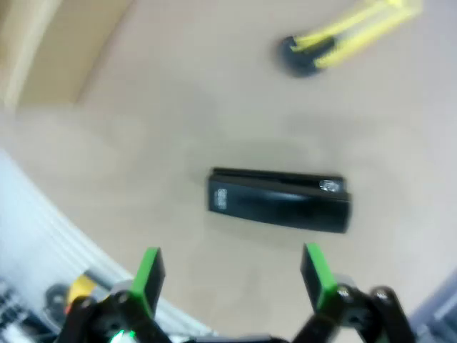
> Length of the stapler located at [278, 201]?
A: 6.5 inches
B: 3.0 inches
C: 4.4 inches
C: 4.4 inches
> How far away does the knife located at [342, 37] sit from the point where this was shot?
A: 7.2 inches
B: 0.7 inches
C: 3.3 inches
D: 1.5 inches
A: 7.2 inches
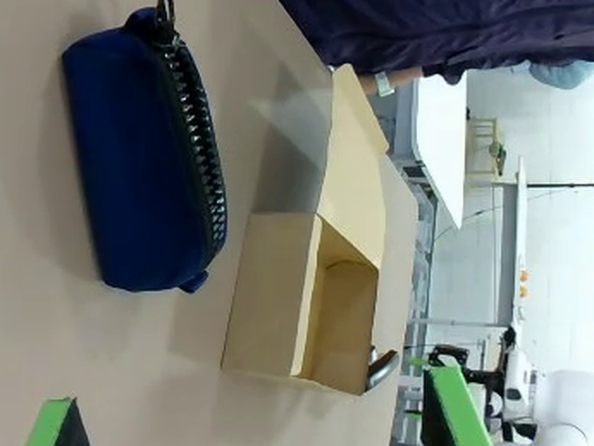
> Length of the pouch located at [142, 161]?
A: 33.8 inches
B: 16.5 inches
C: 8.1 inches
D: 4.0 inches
C: 8.1 inches
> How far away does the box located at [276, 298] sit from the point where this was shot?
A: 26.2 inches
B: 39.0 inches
A: 26.2 inches
